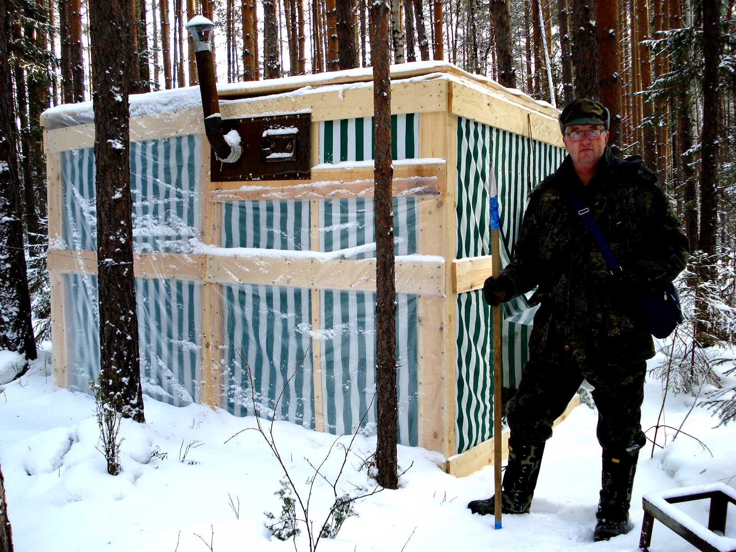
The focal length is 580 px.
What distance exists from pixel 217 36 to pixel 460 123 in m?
24.6

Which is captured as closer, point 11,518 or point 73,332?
point 11,518

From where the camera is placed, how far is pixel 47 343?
404 inches

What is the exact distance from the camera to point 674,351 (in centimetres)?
743

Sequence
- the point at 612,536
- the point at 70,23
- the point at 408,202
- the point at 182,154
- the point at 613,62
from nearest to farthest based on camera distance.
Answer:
the point at 612,536 → the point at 408,202 → the point at 182,154 → the point at 613,62 → the point at 70,23

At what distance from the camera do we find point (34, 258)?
9.43 metres

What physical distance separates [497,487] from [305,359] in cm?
198

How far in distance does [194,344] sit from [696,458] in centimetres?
404

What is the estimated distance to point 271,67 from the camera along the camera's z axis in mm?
11805

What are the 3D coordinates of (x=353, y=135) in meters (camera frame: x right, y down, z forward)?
(-0.11, -1.06, 4.37)

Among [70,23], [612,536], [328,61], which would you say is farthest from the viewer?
[70,23]

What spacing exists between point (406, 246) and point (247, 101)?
185cm

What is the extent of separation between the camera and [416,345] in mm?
4223

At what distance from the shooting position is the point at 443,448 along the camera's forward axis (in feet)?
13.5

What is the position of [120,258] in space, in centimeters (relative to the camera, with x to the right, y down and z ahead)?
(-193, -14, 452)

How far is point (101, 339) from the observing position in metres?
4.54

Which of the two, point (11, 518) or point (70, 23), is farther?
point (70, 23)

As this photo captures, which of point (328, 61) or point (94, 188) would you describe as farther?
point (328, 61)

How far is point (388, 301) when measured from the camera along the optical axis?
3.70 meters

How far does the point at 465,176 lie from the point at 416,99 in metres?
0.66

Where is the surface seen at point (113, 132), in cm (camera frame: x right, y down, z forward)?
(-196, -111, 445)

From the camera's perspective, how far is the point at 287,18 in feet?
65.1

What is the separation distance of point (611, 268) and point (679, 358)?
4452 mm
